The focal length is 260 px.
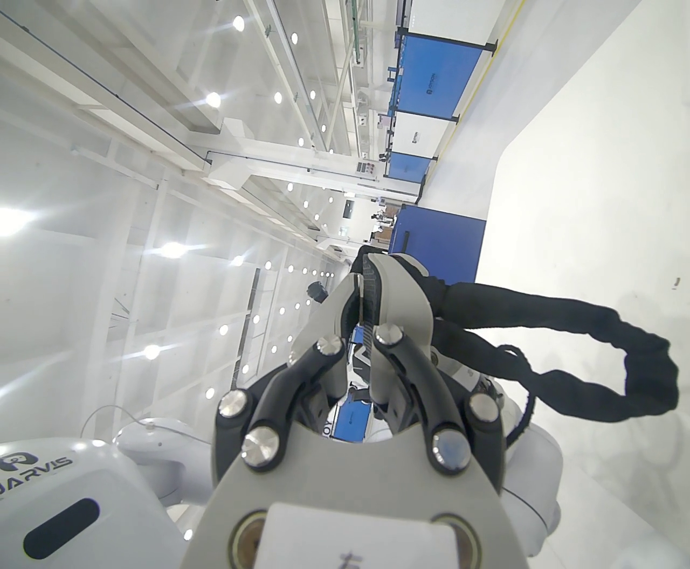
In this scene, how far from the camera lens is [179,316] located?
3.65 m

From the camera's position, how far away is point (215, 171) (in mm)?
3449

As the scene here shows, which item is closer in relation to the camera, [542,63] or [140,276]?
[542,63]

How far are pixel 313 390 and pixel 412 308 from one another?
0.146 ft

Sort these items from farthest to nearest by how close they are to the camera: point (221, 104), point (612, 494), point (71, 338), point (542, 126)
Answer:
point (221, 104), point (71, 338), point (542, 126), point (612, 494)

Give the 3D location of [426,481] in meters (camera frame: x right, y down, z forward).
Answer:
(0.018, 0.046, 0.055)

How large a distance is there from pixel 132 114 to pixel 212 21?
1.86m

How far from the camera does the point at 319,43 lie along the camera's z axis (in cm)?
460.1

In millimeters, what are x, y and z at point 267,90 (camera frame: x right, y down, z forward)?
(-1334, -3053, 4275)

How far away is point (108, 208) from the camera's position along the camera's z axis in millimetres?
2576

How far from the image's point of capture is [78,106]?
218.7 centimetres

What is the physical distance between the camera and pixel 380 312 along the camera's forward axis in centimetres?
9.9

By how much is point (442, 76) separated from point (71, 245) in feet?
15.26

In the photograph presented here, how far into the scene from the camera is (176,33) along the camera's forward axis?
2707 mm

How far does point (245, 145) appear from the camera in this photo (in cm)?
363.4

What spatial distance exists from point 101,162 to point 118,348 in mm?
2051

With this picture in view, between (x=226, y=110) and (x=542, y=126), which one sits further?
(x=226, y=110)
